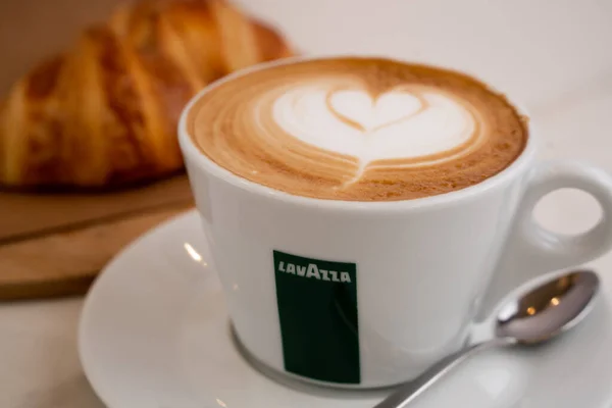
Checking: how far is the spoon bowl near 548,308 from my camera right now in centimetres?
23.5 centimeters
